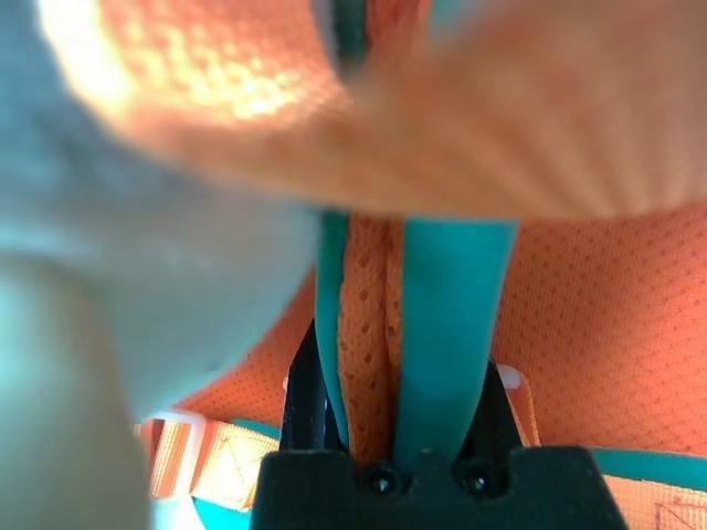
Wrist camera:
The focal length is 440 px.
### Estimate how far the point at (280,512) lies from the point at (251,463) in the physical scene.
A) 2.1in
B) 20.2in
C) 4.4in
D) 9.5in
C) 4.4in

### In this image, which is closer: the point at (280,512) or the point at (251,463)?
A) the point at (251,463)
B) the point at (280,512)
B) the point at (280,512)

